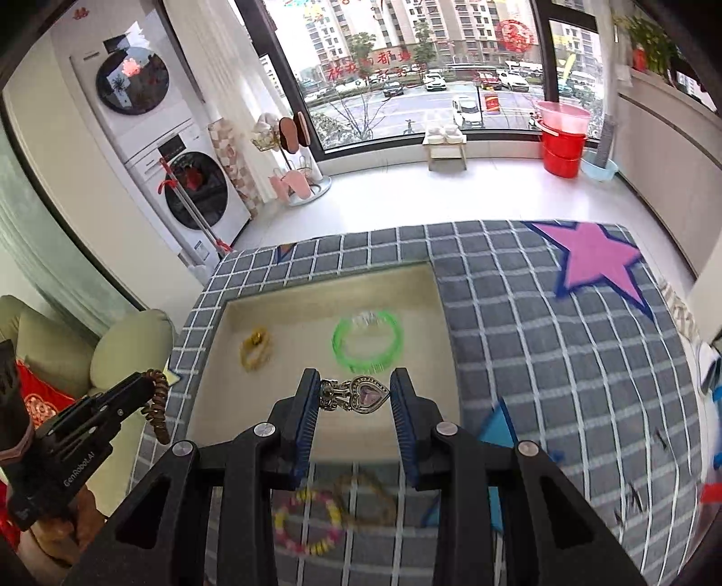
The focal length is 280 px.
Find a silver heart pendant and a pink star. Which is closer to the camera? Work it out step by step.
Silver heart pendant: pixel (369, 393), depth ≈ 12.6 cm
Pink star: pixel (587, 263), depth ≈ 26.8 cm
Comparison: 12.6 < 26.8
Closer to the camera: silver heart pendant
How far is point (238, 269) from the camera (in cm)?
47.3
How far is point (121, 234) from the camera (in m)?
0.724
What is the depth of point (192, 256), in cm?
135.9
